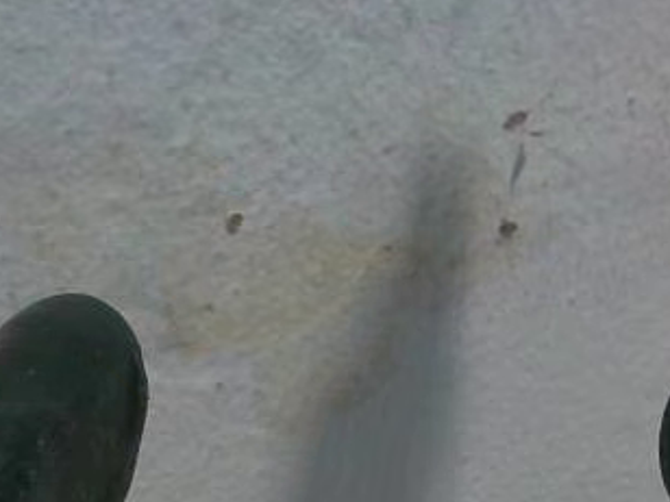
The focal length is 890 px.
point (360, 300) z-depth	20.0 centimeters.
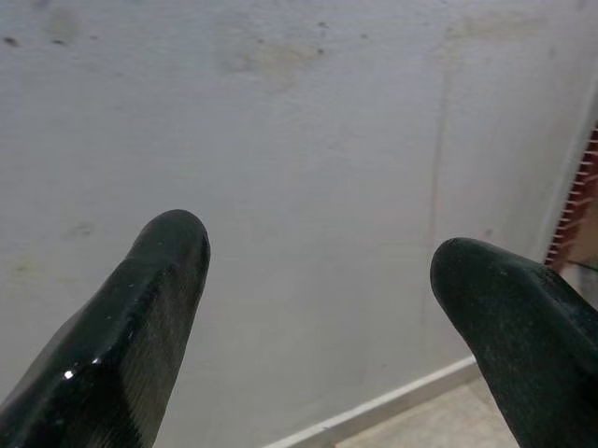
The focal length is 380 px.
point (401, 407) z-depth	89.7 centimeters.
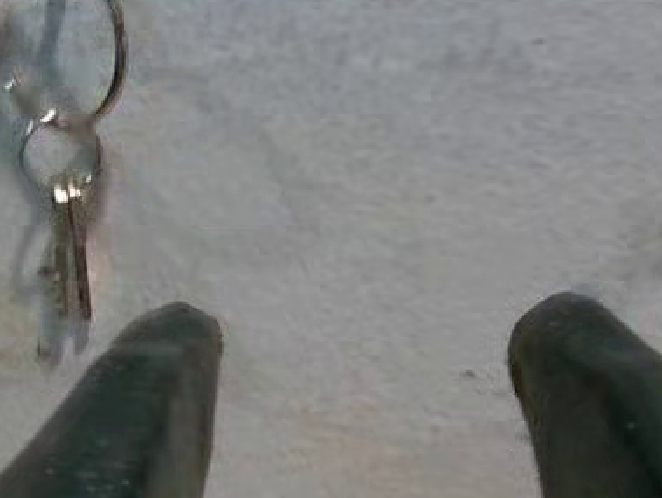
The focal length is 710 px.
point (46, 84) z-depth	15.1 centimeters.
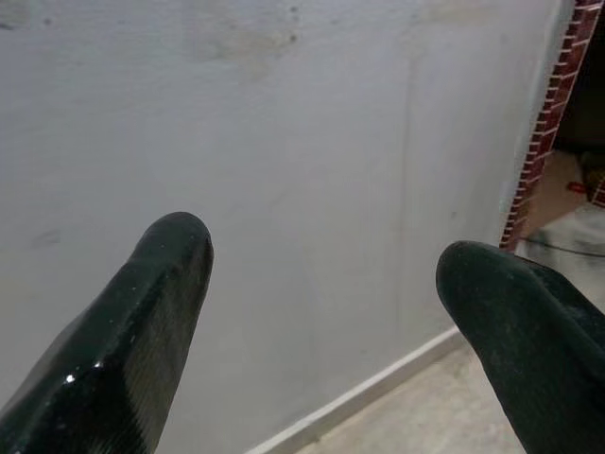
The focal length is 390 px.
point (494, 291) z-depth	8.3 centimeters.
